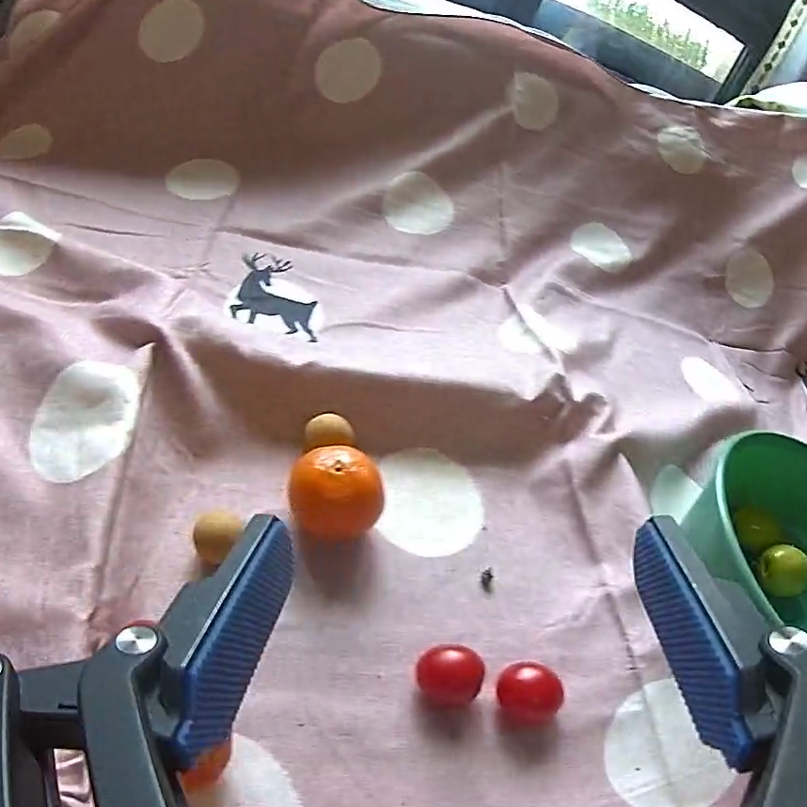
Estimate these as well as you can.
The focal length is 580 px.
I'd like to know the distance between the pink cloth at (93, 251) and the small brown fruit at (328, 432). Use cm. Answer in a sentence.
The 3D distance between the pink cloth at (93, 251) and the small brown fruit at (328, 432) comes to 21.0 cm.

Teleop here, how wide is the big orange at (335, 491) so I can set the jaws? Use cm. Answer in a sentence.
Width-wise, the big orange at (335, 491) comes in at 4.3 cm.

